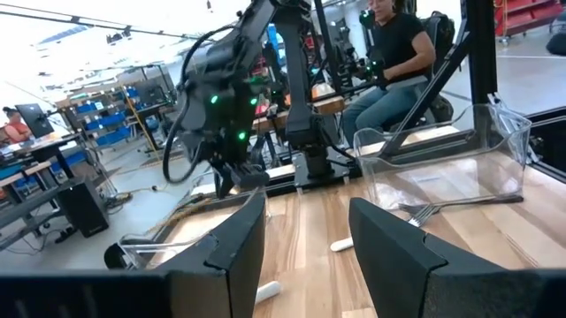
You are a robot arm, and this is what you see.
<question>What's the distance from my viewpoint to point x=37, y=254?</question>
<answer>about 3.0 m</answer>
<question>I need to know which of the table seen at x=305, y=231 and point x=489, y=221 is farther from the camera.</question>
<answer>the table seen at x=305, y=231</answer>
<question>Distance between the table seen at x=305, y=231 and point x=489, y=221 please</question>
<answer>about 0.3 m</answer>
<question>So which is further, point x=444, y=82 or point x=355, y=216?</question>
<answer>point x=444, y=82</answer>
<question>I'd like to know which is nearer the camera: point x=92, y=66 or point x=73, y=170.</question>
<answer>point x=73, y=170</answer>
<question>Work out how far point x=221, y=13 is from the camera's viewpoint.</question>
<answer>about 4.7 m</answer>
